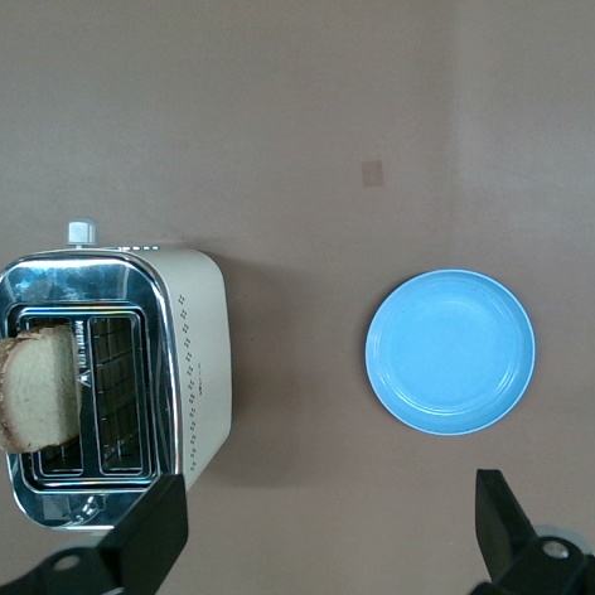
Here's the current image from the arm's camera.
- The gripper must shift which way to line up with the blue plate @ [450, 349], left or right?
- Right.
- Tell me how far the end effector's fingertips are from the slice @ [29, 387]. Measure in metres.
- 0.341 metres.
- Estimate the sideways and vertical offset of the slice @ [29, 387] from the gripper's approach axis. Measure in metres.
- 0.259 metres to the left and 0.029 metres down.
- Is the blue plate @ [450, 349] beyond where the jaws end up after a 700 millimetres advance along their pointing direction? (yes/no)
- No.
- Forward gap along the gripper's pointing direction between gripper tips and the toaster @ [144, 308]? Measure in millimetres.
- 243 millimetres.
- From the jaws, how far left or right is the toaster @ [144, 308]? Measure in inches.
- 6.8 inches to the left.
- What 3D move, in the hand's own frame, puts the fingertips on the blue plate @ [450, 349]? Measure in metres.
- 0.111 metres to the right, 0.037 metres down and 0.420 metres forward.
